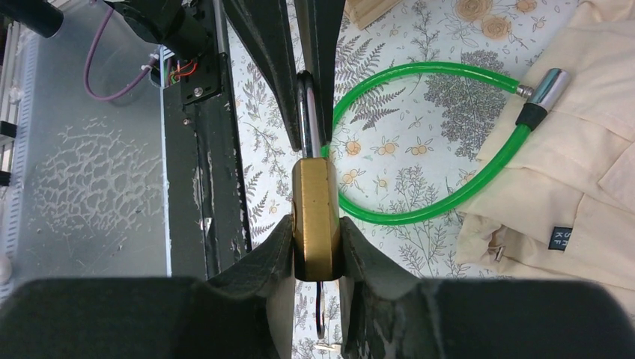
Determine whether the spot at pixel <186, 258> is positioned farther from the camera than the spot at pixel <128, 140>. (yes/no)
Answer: No.
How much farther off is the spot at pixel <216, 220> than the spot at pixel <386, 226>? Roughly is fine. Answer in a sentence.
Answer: The spot at pixel <216, 220> is 8 cm farther back.
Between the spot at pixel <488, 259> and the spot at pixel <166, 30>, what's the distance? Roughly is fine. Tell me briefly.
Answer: approx 48 cm
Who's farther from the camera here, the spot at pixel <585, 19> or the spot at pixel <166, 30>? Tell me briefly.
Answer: the spot at pixel <166, 30>
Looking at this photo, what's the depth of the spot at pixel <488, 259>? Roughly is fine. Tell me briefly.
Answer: About 29 cm.
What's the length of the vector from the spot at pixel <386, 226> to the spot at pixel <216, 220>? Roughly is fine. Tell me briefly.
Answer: Approximately 23 cm.
